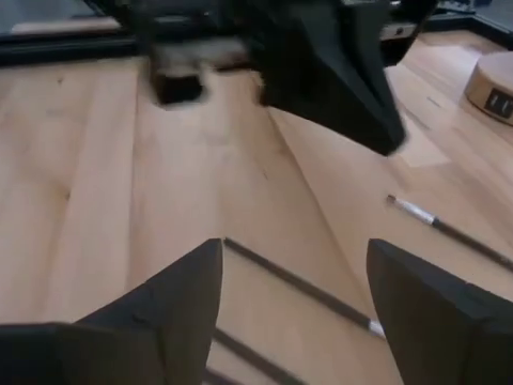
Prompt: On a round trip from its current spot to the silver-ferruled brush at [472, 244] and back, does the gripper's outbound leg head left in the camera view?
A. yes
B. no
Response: B. no

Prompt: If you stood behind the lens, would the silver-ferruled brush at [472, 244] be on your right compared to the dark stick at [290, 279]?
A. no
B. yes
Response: B. yes

